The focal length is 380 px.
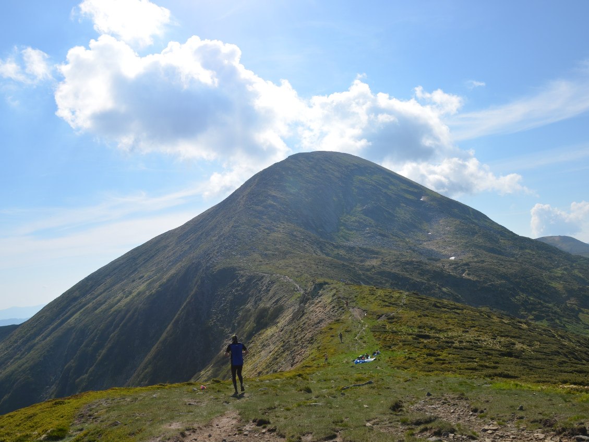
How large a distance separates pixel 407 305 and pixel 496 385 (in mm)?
44810

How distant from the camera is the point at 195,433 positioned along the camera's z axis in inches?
755

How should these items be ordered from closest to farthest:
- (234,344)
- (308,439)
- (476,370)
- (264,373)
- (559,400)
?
(308,439)
(559,400)
(234,344)
(476,370)
(264,373)

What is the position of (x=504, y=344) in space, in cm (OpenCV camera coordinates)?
(2743, 1627, 4892)

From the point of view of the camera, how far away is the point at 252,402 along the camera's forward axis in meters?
24.3

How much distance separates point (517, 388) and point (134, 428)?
2507 cm

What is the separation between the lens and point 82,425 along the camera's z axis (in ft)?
74.1

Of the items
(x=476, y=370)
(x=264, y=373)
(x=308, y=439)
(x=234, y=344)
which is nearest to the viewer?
(x=308, y=439)

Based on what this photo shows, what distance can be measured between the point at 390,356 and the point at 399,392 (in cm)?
1650

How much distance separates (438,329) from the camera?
54307 mm

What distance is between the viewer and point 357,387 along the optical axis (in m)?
28.6

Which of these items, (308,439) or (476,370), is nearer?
(308,439)

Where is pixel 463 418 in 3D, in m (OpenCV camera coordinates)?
(8.70, 10.21, 19.27)

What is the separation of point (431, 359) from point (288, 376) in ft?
51.6

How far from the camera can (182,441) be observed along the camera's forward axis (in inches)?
715

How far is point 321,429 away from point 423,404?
26.0 feet

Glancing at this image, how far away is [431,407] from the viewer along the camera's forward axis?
2179 cm

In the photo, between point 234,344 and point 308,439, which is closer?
point 308,439

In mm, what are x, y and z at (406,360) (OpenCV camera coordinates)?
(11895, 14963, 39981)

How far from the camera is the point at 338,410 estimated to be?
21.5m

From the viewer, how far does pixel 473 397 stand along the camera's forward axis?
22884 mm

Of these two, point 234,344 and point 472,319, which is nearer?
point 234,344

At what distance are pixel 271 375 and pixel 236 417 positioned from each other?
1717 cm
